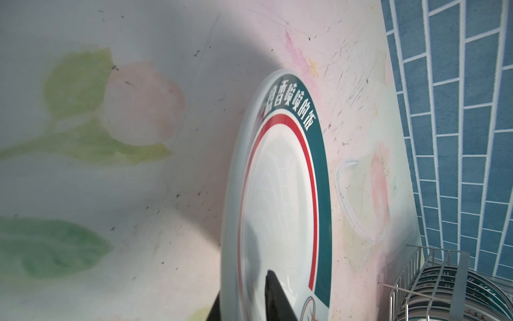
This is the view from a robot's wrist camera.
To center the gripper on the plate located at (294, 206), go left or right?
right
distance from camera to the plate located at (294, 206)? I need it in meters. Number only.
0.173
How far would the fingers have to move in a straight line to touch the dish rack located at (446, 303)? I need it in meters. Number only.
0.426
